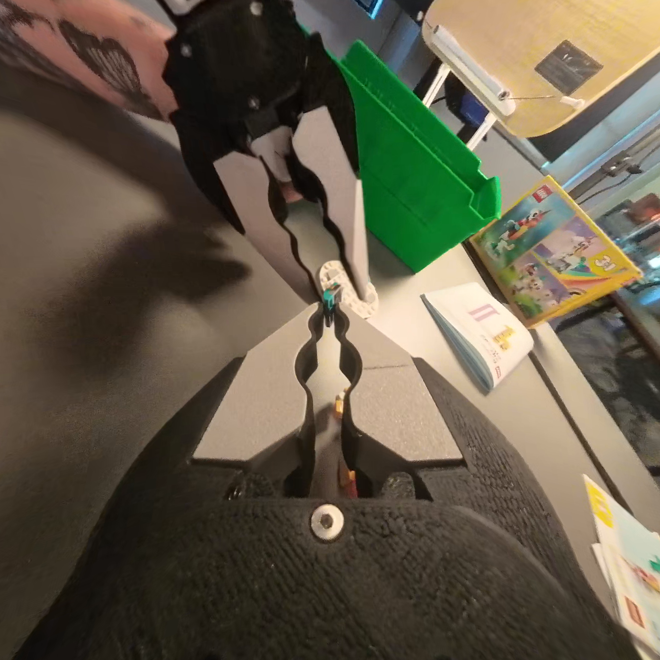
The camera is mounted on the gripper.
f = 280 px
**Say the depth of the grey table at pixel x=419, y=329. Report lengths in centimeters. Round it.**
approximately 29 cm

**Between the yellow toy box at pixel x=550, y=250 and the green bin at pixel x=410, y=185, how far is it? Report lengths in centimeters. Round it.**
approximately 29 cm

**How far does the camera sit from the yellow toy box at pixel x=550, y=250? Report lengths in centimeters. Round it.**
approximately 42 cm

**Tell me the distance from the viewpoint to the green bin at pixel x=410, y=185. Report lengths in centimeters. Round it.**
approximately 28 cm

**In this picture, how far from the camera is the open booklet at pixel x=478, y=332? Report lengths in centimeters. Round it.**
approximately 32 cm

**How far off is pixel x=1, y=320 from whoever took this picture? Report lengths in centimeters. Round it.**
approximately 12 cm

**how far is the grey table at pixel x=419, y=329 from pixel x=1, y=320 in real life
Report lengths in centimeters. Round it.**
approximately 29 cm

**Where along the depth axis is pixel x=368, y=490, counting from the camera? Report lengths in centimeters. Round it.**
approximately 17 cm

